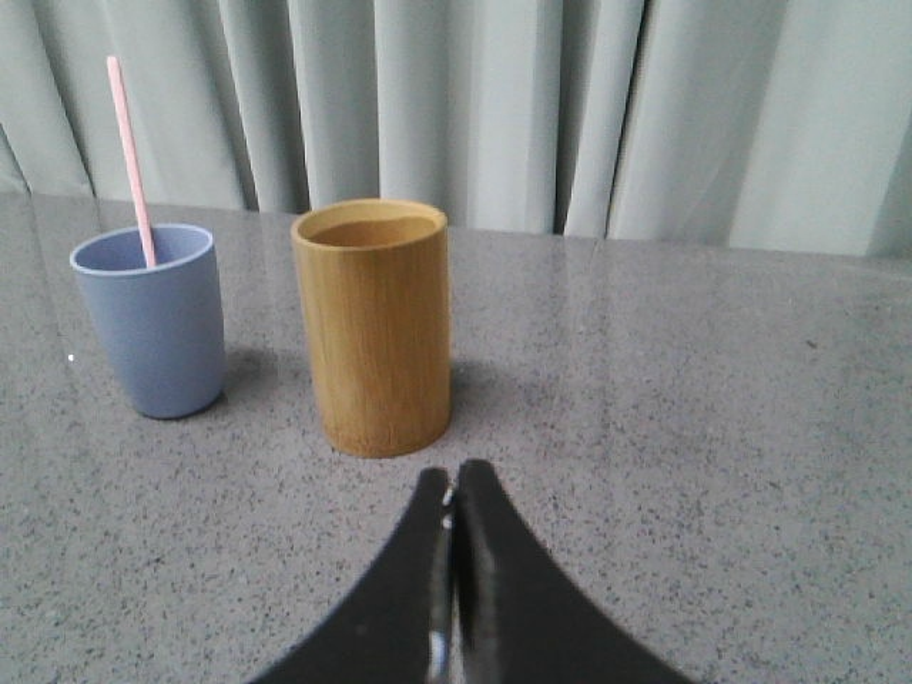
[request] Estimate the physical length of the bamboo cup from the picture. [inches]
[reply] 5.7 inches.
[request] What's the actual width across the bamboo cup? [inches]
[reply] 3.0 inches.
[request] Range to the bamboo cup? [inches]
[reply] 13.3 inches.
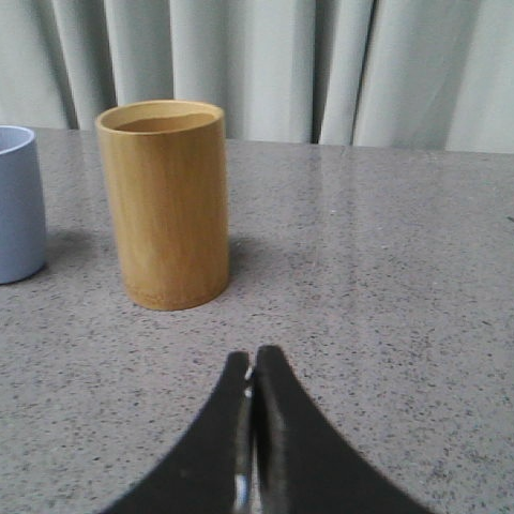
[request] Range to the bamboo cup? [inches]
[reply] 12.3 inches.
